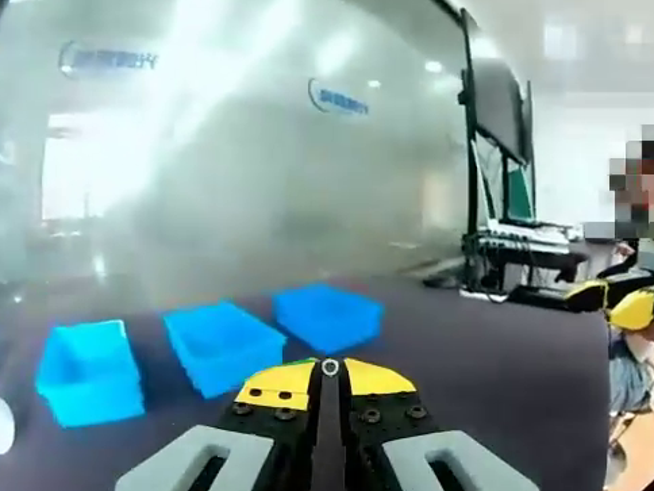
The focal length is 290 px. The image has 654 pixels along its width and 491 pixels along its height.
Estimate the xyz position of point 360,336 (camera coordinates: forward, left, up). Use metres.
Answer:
(0.417, -0.049, -0.136)

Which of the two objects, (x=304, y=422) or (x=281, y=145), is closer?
(x=304, y=422)

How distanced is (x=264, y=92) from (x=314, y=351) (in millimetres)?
571

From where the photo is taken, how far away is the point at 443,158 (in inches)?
45.51

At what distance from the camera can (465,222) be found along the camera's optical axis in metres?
1.358

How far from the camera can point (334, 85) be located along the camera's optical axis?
735mm

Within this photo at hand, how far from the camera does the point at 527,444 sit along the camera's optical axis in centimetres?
16.6

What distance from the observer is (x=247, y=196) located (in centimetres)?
62.8

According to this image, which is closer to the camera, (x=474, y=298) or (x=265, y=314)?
(x=265, y=314)

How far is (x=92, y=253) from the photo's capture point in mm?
427

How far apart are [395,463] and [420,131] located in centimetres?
114.7

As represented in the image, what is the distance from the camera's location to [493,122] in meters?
0.656

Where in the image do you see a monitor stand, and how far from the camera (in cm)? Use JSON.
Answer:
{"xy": [493, 252], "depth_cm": 66.3}

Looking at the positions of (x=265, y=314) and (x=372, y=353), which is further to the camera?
(x=265, y=314)

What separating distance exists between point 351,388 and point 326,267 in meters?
0.717

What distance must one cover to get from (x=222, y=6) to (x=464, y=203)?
133.2cm

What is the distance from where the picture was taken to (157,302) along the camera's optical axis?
0.523m

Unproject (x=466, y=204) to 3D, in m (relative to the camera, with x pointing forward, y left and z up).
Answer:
(1.343, -0.715, 0.207)
